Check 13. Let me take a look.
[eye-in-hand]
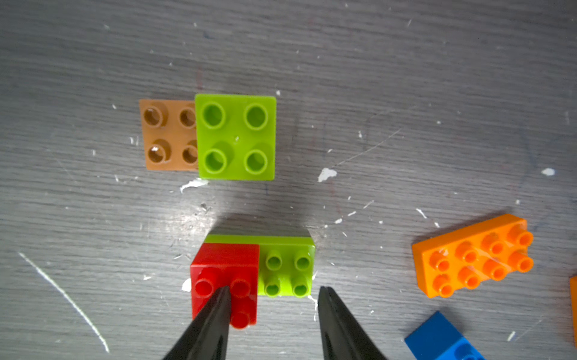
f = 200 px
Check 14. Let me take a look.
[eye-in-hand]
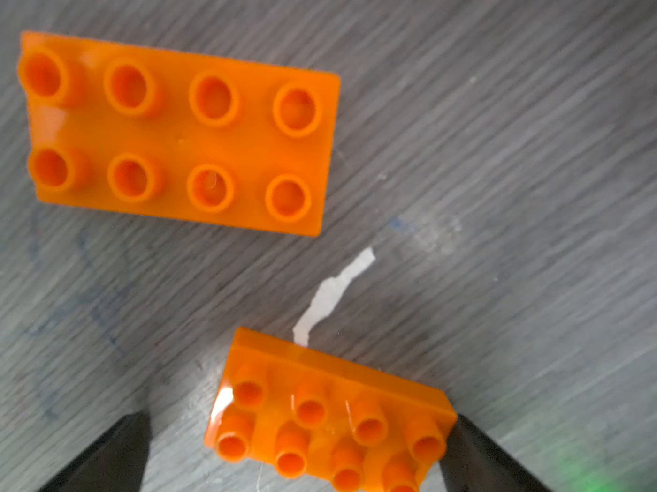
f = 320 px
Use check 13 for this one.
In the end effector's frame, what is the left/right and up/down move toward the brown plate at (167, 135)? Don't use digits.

Five centimetres left, six centimetres up

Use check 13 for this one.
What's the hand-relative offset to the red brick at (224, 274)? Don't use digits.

Three centimetres left, one centimetre up, zero centimetres forward

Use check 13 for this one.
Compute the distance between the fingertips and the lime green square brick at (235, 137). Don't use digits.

Seven centimetres

